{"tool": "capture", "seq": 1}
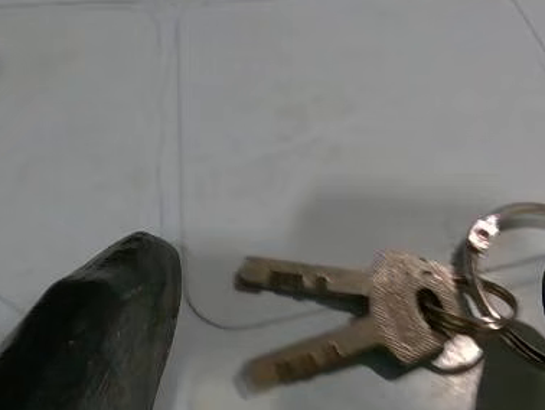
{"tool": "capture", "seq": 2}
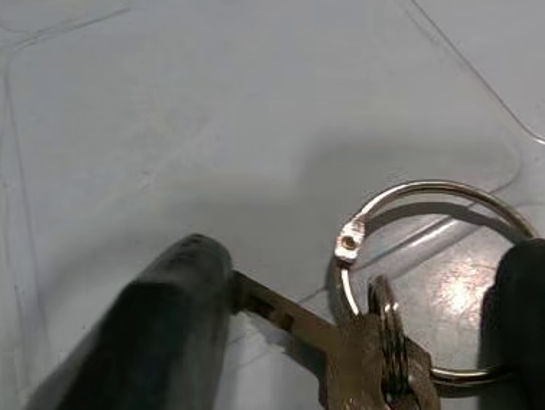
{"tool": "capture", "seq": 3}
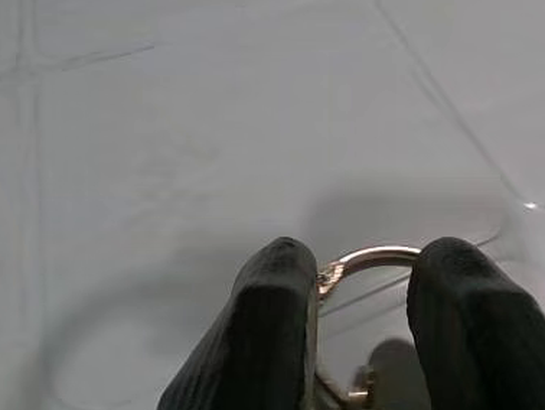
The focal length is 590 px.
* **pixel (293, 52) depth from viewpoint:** 19.1 cm.
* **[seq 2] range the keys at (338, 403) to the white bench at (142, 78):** 10.0 cm.
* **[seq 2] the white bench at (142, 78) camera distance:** 15.4 cm.
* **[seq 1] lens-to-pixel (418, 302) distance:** 10.6 cm.
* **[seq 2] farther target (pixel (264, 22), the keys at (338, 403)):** Pixel (264, 22).
